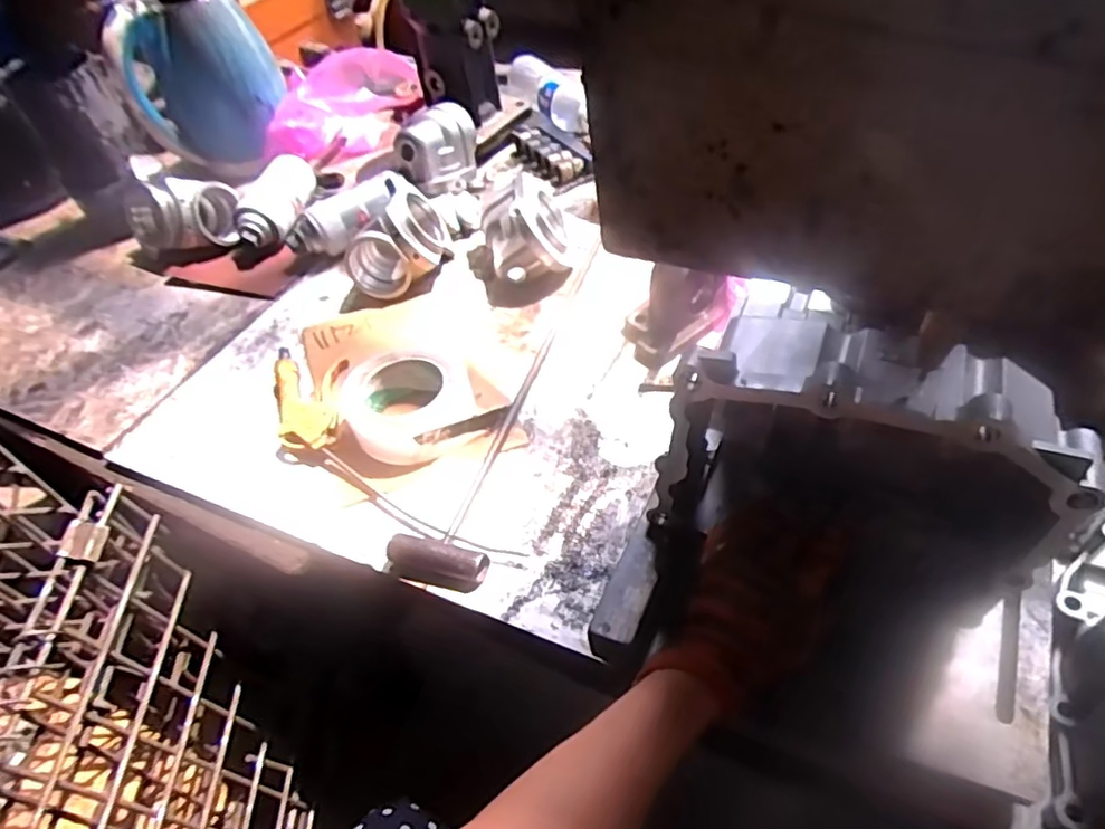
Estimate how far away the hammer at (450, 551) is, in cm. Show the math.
Edge pixels: (561, 328), (383, 566)
Real size parallel to the image plane ≈ 28.5 cm
Size in the image = √((561 - 383)² + (566 - 328)²) = 297 px
Focal length ≈ 690 px
Depth = focal length × real size / size in the image = 690 × 28.5 / 297 = 66.2 cm
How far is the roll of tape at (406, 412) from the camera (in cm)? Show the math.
Edge pixels: (339, 408), (476, 408)
Real size parallel to the image plane ≈ 13.3 cm
Size in the image = 476 - 339 = 137 px
Depth = focal length × real size / size in the image = 690 × 13.3 / 137 = 67.0 cm
